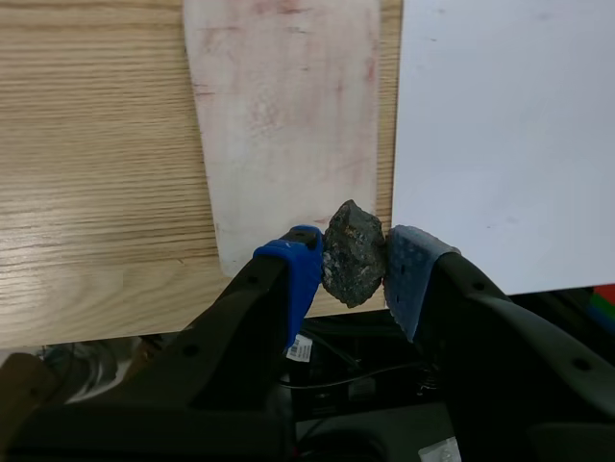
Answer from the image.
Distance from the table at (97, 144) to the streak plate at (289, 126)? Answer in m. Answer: approximately 0.067 m
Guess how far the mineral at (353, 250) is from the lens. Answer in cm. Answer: approximately 12.8 cm
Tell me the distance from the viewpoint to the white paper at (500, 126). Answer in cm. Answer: approximately 15.1 cm
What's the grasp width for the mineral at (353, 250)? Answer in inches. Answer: approximately 0.9 in
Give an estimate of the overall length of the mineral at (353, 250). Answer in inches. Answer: approximately 1.5 in
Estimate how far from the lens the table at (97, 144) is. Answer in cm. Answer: approximately 13.0 cm
